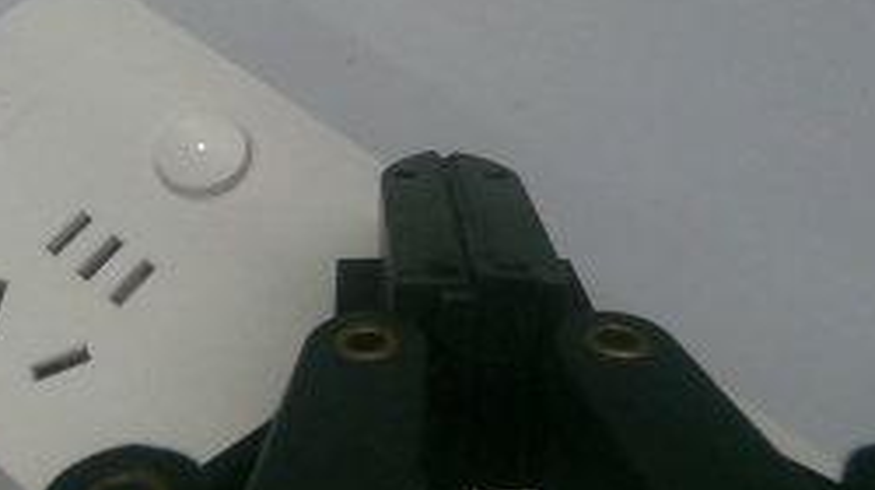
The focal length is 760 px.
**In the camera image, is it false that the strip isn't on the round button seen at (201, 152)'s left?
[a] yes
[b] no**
a

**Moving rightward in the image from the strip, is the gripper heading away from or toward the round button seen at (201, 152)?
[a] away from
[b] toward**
b

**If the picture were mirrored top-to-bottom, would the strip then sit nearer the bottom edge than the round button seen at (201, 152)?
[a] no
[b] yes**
a

